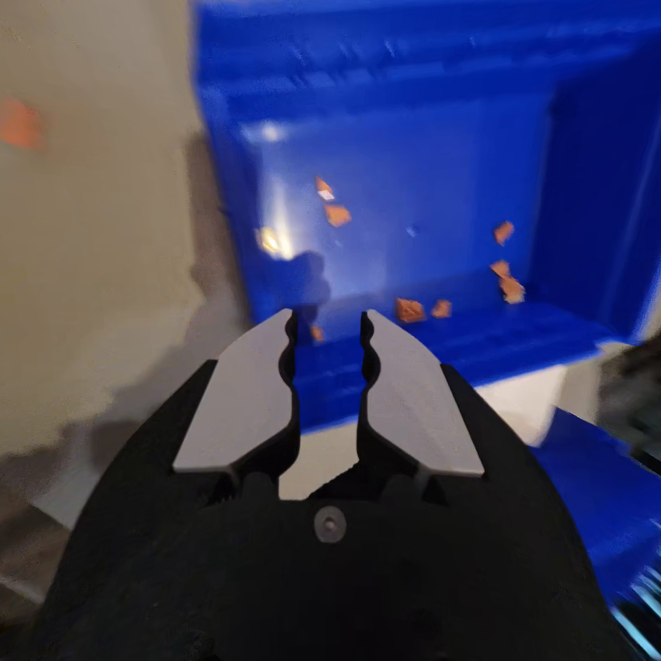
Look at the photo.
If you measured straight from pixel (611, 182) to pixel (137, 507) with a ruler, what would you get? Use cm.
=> 33.3cm
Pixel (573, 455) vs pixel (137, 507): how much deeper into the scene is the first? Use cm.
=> 31.1cm
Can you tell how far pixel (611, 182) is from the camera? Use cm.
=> 21.2cm
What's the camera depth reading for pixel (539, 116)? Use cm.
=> 23.7cm
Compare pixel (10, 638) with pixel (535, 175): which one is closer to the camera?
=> pixel (535, 175)
